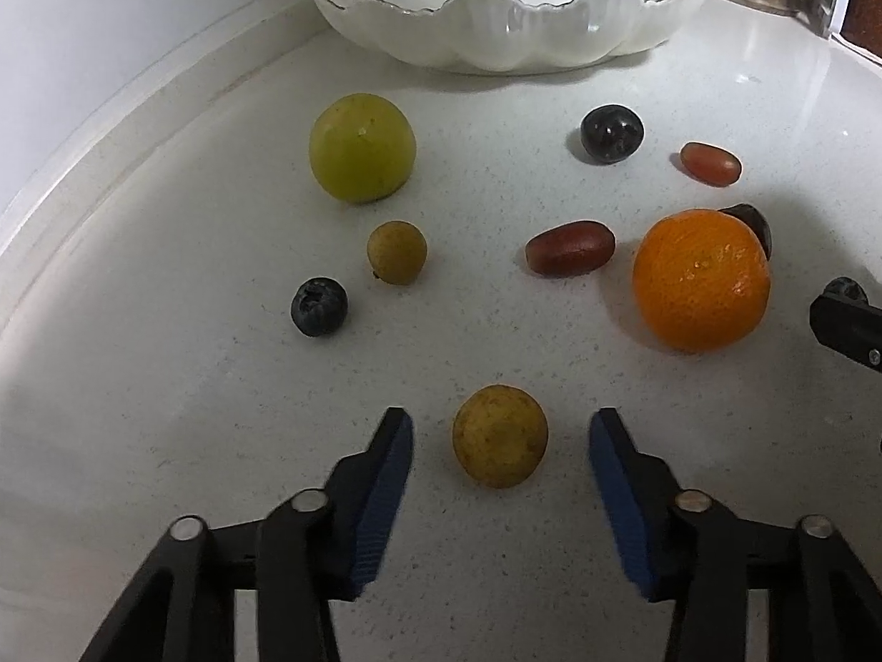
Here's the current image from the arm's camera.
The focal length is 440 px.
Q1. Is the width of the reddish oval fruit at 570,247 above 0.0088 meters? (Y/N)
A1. Y

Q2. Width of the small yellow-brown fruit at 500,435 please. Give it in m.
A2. 0.026

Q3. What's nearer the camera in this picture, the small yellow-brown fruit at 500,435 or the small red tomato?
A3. small yellow-brown fruit

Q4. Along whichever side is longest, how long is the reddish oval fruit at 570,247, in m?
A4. 0.033

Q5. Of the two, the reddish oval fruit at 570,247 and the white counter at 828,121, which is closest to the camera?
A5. reddish oval fruit

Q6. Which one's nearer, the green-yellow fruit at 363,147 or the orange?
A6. orange

